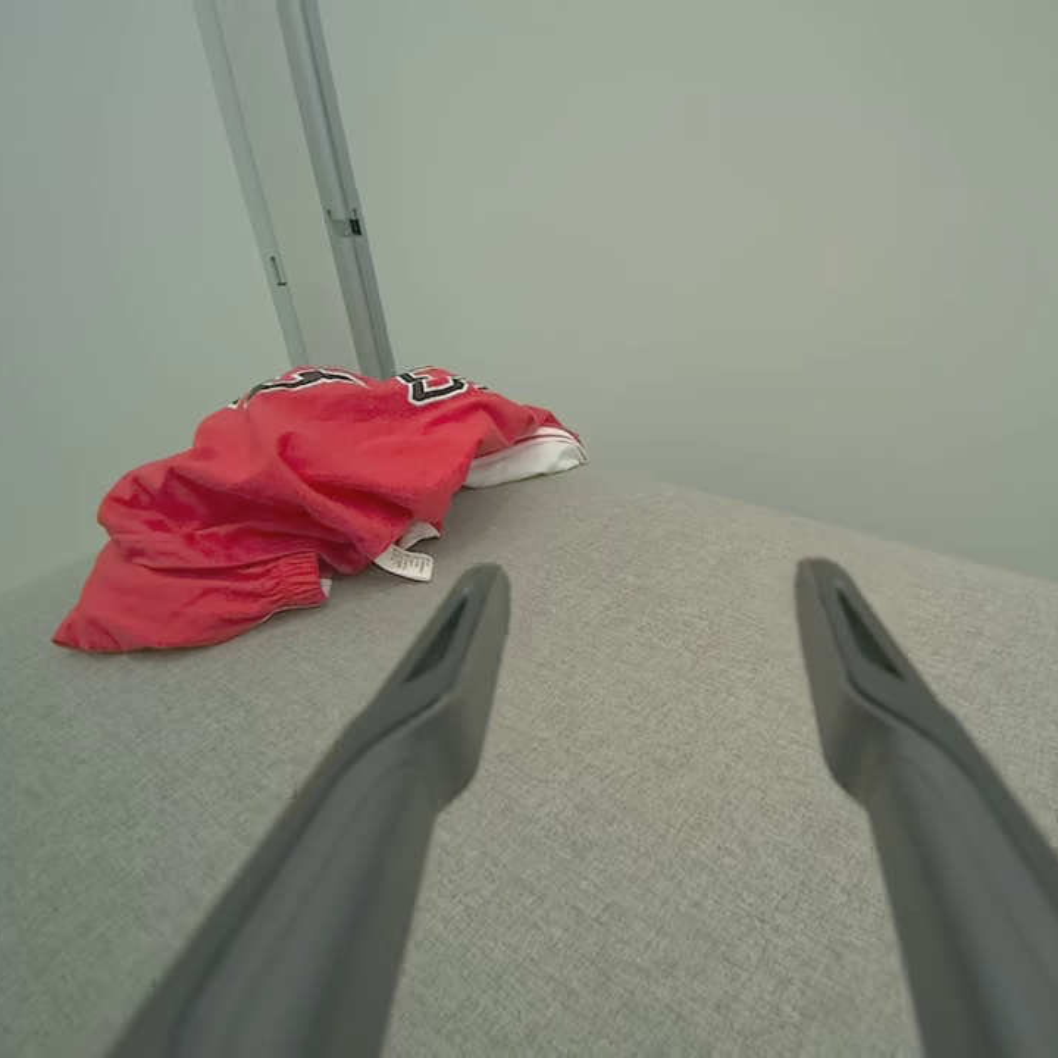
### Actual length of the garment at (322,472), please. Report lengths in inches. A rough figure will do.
Maybe 9 in.

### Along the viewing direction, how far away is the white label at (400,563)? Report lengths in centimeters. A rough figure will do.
That's 37 cm.

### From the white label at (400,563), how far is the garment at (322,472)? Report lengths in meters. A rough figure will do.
It's about 0.06 m.

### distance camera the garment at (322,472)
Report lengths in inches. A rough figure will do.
Estimated at 14 in.

